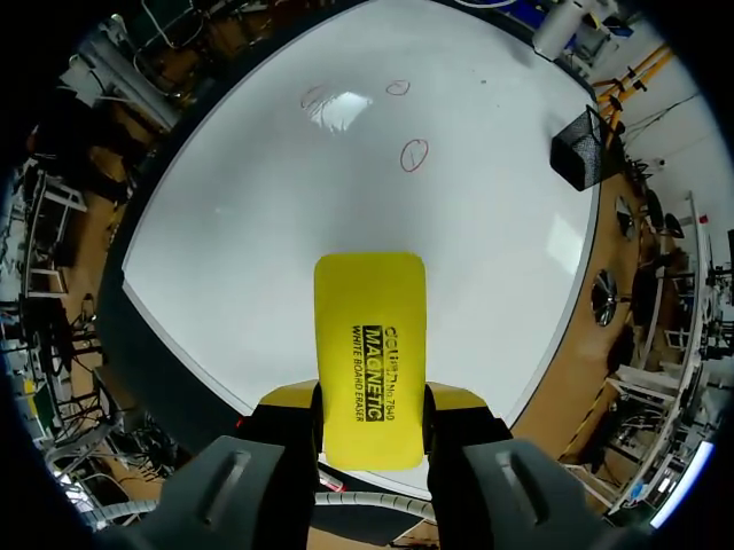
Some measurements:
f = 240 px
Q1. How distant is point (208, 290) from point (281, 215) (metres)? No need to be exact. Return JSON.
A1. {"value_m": 0.12}

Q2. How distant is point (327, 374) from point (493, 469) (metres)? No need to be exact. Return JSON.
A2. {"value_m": 0.07}

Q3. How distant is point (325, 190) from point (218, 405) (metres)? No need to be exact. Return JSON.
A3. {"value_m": 0.28}

